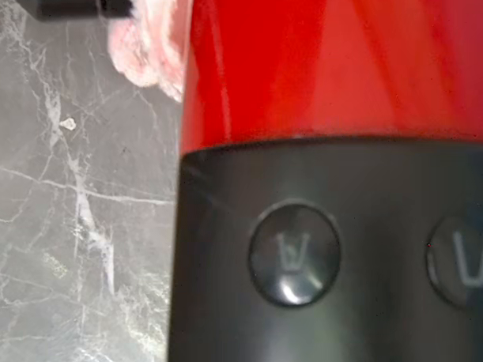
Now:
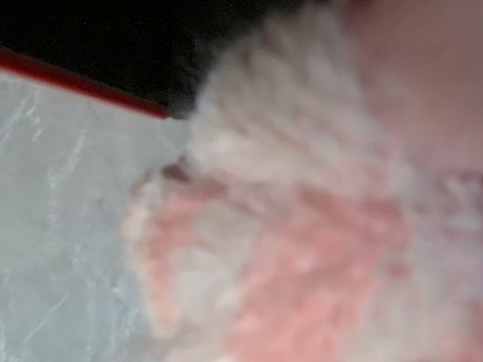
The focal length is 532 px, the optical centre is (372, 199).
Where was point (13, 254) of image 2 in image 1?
out of view
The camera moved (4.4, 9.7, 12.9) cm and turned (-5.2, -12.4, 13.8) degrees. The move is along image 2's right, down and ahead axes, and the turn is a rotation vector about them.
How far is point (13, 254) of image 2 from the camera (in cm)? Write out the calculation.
Match in image 1: out of view, so can't triangulate
Depth by eye ≈ 16.2 cm
